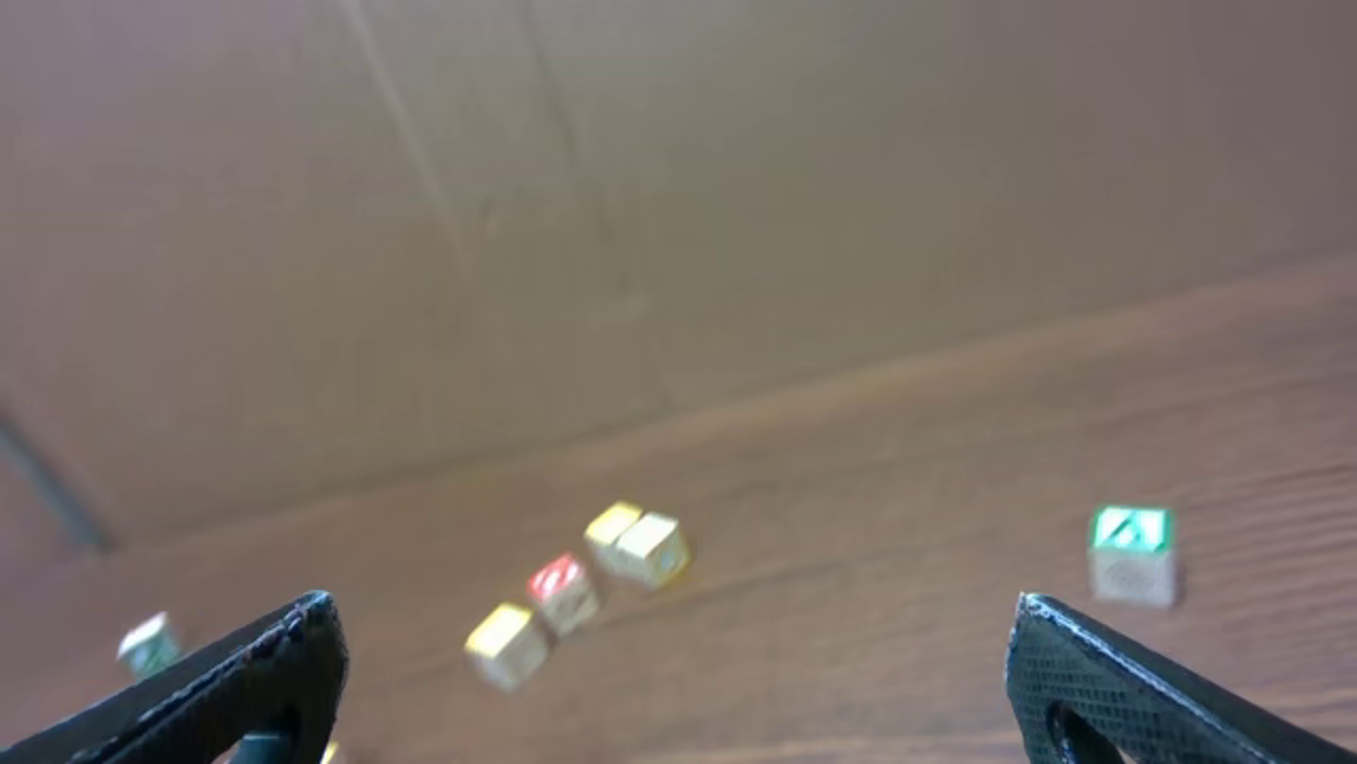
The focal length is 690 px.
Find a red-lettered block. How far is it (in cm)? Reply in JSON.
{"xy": [562, 593], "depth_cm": 41.3}
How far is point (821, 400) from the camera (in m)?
0.58
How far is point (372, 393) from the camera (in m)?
0.72
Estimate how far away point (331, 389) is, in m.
0.73
